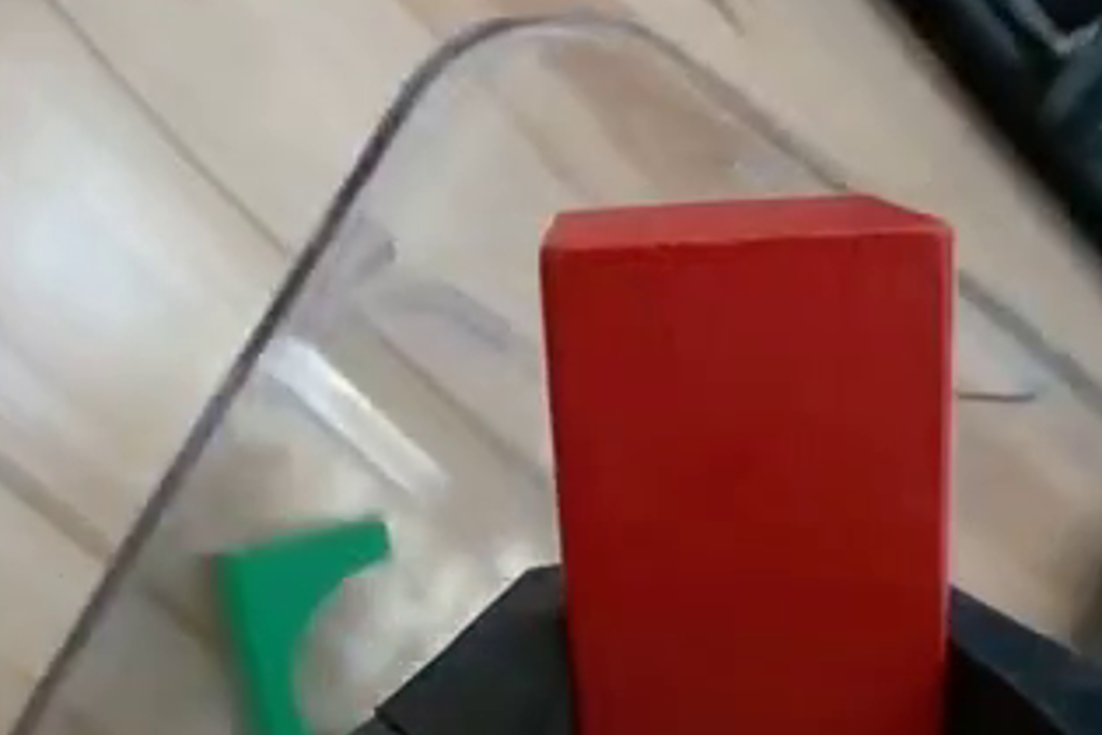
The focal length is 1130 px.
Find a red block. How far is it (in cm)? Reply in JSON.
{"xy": [743, 582], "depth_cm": 8.5}
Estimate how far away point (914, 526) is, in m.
0.084
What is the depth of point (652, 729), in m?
0.088
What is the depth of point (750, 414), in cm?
8.2
